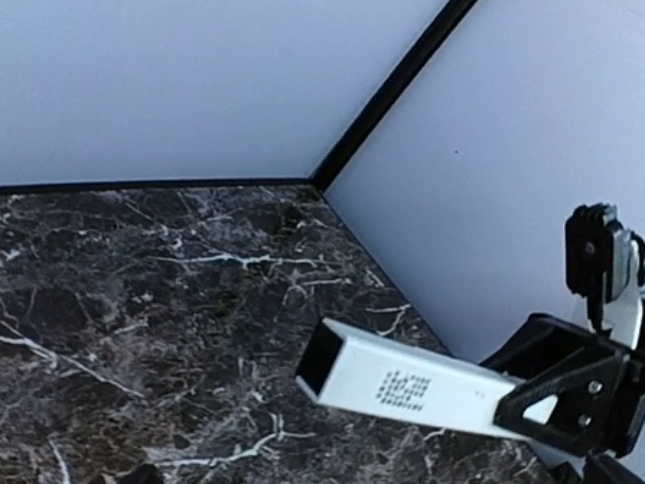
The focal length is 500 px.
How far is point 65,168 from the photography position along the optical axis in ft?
1.878

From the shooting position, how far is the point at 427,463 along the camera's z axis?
0.587 metres

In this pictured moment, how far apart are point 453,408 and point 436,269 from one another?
2.288ft

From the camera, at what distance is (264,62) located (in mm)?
663

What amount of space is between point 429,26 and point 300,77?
0.275 metres

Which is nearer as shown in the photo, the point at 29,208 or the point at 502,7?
the point at 29,208

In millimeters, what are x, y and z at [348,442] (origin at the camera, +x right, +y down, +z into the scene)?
(27, 233, 544)

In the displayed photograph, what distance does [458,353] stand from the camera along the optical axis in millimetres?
877

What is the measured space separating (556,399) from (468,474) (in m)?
0.442

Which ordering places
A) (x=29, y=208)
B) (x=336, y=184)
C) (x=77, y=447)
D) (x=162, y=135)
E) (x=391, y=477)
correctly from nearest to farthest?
(x=77, y=447) → (x=29, y=208) → (x=391, y=477) → (x=162, y=135) → (x=336, y=184)

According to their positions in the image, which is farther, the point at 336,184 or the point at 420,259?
the point at 336,184

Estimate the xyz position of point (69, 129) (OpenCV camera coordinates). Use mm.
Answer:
(-305, -132, 533)

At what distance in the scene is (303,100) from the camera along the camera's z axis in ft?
2.592

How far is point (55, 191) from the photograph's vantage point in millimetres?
550

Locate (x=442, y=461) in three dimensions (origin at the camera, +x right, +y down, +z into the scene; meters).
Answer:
(0.155, 0.293, 0.602)

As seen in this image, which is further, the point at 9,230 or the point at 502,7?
the point at 502,7

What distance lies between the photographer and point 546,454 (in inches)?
30.41

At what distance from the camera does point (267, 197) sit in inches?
32.36

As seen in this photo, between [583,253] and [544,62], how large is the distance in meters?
0.601

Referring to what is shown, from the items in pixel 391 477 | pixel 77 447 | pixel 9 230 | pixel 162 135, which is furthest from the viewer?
pixel 162 135

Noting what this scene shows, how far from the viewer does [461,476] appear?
1.965ft

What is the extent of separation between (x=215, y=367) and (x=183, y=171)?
34.0 cm

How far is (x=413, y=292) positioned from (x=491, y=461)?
0.364m
